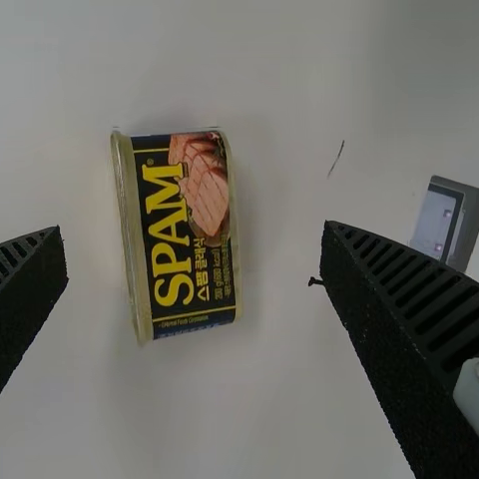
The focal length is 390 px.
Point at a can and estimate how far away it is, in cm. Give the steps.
Location: (175, 182)
Edges: (168, 135), (192, 330)
Size in the image = sqrt((192 - 168)**2 + (330 - 135)**2) = 196 px
Physical size ~ 8.8 cm
Depth = focal length * physical size / size in the image = 390 * 8.8 / 196 = 17.5 cm
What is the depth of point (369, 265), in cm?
9.7
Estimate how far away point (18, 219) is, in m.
0.203
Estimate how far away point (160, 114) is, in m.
0.208
